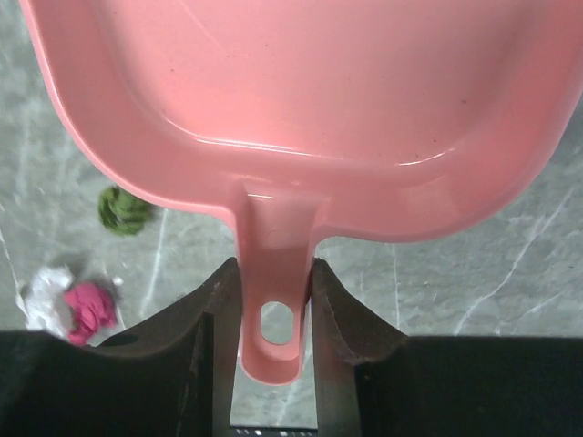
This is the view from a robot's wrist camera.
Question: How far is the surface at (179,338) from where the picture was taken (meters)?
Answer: Somewhere near 0.07 m.

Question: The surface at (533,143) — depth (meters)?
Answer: Around 0.11 m.

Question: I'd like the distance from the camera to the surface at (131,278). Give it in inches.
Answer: 11 in, roughly.

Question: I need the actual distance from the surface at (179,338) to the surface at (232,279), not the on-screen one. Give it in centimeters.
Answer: Roughly 5 cm.

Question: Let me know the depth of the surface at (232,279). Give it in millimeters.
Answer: I'd estimate 120 mm.

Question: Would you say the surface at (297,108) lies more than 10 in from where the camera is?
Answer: no

